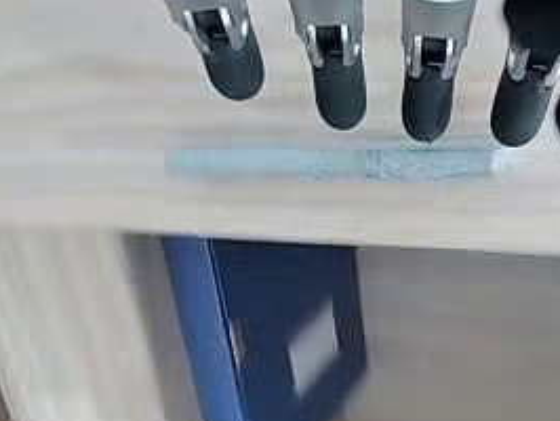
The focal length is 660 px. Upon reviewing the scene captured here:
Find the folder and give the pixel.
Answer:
(272, 354)

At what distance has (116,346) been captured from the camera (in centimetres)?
42.6

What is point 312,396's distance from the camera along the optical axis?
54.8 centimetres

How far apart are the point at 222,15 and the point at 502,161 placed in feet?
0.313

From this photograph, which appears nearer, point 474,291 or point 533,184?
point 533,184

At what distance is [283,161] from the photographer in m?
0.240

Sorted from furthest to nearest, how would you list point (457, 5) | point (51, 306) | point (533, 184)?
point (51, 306) → point (533, 184) → point (457, 5)

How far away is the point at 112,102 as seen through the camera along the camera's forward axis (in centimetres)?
27.6

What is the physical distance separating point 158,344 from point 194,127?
0.236 meters

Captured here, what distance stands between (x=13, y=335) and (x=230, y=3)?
0.922 feet

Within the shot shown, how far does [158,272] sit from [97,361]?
0.072m

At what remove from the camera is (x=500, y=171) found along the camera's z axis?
0.652 ft

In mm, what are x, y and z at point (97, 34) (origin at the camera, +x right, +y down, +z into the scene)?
(-66, -64, 270)

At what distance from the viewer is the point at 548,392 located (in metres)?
0.566

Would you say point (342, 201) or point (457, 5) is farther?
point (342, 201)

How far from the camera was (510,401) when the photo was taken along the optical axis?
0.586m

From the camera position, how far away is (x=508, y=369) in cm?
57.8

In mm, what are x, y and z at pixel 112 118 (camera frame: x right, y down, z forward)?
(-64, -34, 278)
